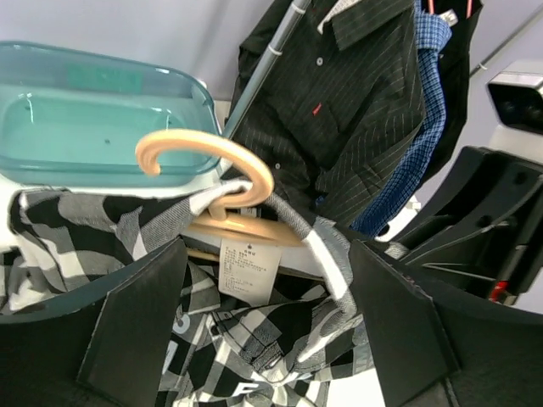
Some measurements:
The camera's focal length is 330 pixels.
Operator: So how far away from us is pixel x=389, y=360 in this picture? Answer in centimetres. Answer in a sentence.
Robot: The distance between the lens and pixel x=389, y=360 is 10 centimetres.
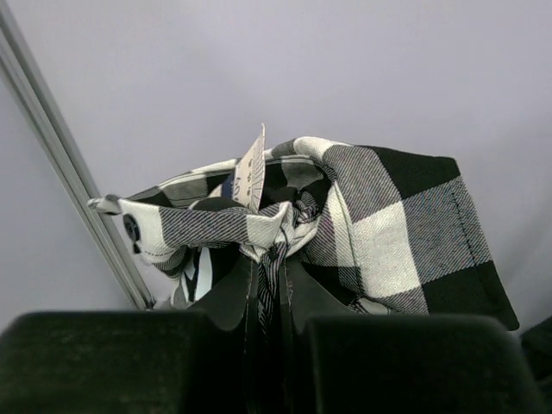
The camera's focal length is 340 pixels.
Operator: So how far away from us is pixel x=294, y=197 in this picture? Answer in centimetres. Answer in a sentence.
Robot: The distance between the lens and pixel x=294, y=197 is 13 centimetres.
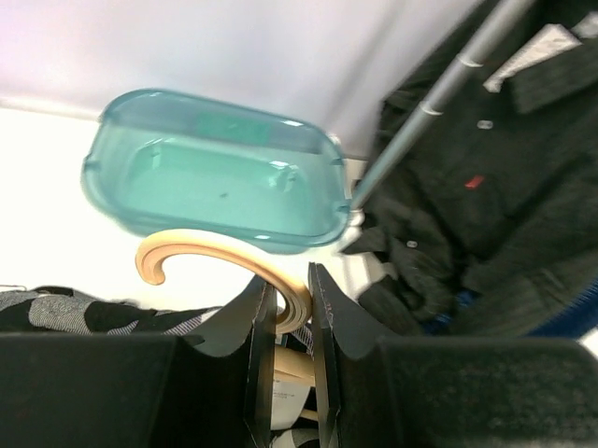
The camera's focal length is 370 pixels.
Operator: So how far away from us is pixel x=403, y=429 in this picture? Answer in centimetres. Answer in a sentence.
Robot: The distance between the lens and pixel x=403, y=429 is 3 centimetres.
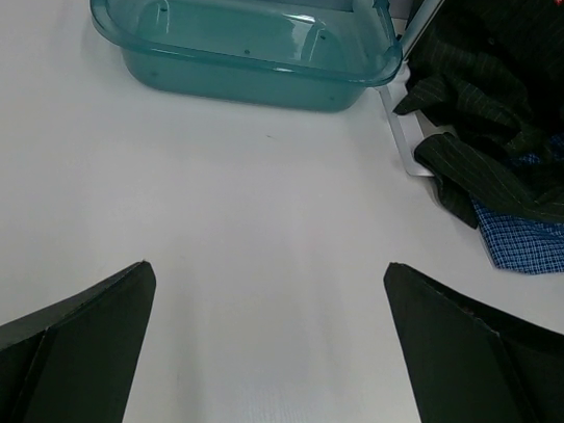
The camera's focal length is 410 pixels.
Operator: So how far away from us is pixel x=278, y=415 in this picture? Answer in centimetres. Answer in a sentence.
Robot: The distance between the lens and pixel x=278, y=415 is 34 centimetres.
